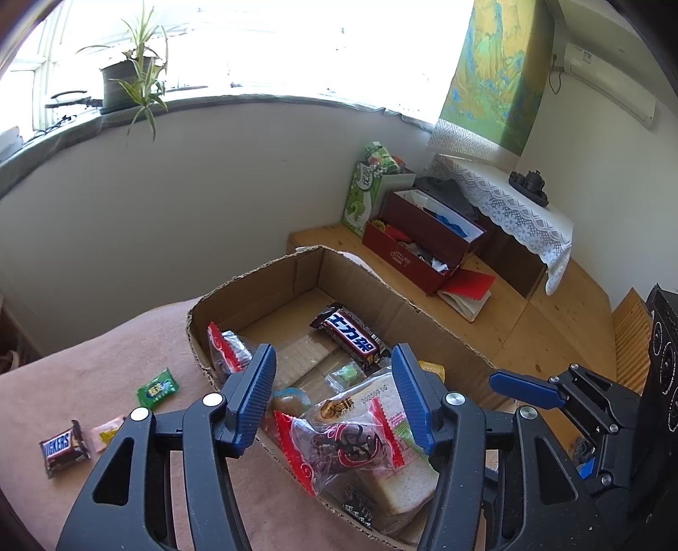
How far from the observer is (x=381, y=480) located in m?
0.139

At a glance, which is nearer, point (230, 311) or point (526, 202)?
point (230, 311)

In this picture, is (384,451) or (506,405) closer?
(384,451)

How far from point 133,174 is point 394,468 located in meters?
0.645

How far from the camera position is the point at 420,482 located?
0.138m

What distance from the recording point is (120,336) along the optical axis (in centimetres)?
20.7

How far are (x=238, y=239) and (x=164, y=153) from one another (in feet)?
1.116

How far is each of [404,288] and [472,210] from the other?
1.668 ft

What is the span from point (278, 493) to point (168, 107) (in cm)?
63.4

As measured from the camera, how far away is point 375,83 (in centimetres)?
136.3

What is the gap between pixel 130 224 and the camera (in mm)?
459

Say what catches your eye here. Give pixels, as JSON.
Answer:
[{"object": "pink-brown cloth-covered table", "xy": [106, 360]}]

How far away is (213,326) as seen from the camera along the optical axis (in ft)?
0.534

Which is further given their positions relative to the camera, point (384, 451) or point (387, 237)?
point (387, 237)

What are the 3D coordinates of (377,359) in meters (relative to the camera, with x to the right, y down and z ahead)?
(0.042, 0.076, 0.245)

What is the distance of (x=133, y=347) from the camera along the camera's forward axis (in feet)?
0.664

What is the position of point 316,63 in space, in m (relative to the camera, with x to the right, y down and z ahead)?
(-0.097, -1.221, 1.076)

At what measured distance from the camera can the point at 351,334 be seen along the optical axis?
243 millimetres
